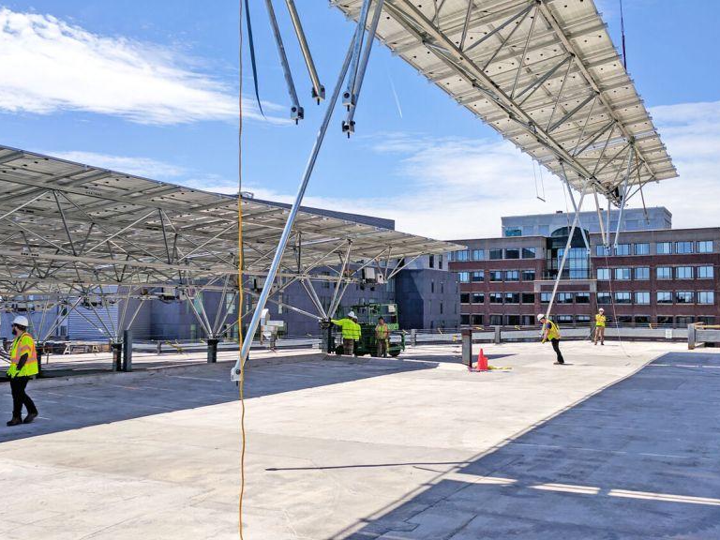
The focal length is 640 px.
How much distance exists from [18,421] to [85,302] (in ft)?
80.3

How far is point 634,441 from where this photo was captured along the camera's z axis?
1003 cm

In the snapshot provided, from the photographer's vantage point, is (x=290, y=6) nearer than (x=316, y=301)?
Yes

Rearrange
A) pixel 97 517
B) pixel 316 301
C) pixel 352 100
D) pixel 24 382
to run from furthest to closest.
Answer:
pixel 316 301 → pixel 24 382 → pixel 352 100 → pixel 97 517

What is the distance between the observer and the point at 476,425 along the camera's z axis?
37.8 feet

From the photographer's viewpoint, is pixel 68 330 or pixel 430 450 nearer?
pixel 430 450

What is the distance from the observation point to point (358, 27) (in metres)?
8.35

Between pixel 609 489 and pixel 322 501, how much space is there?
3.25 m

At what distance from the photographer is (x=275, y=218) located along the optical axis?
72.0 ft

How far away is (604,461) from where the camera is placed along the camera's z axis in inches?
340

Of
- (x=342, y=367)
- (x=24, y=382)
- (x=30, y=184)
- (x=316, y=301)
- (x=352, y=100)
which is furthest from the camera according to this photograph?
(x=316, y=301)

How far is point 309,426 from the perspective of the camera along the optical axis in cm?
1171

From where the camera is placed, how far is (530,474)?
7.97 m

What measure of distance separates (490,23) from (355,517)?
11.0 metres

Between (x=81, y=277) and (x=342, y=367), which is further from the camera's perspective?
(x=81, y=277)

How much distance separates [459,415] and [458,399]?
231 centimetres

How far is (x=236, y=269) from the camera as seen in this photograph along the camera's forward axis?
25.0m

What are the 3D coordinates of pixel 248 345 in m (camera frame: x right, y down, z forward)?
(-1.18, 0.80, 6.81)

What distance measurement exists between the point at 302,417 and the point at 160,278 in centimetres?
2181

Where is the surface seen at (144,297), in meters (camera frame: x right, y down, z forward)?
(-10.78, 1.39, 32.20)

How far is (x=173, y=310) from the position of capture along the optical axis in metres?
50.9

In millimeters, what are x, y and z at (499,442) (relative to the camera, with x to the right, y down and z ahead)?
(2142, 2663, 9916)

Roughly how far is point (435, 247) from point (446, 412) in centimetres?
1817
